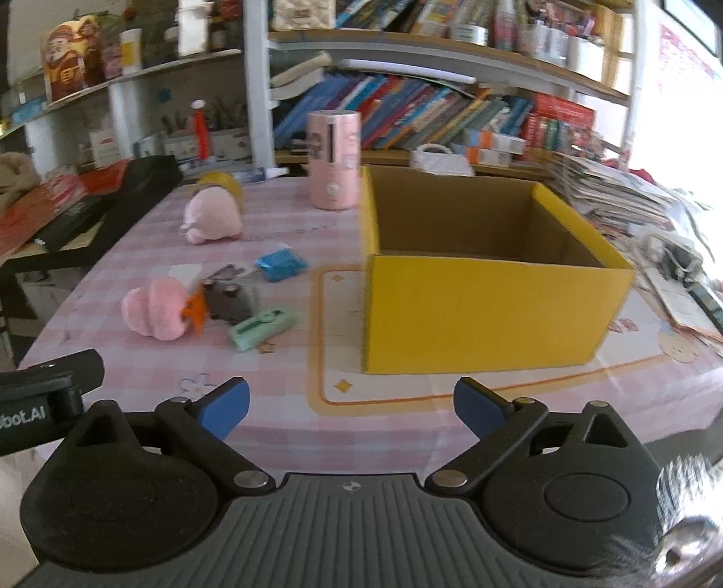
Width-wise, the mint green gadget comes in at 2.8 cm.
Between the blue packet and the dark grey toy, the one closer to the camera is the dark grey toy.
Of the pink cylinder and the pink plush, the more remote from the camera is the pink cylinder.
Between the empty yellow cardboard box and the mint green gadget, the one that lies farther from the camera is the mint green gadget.
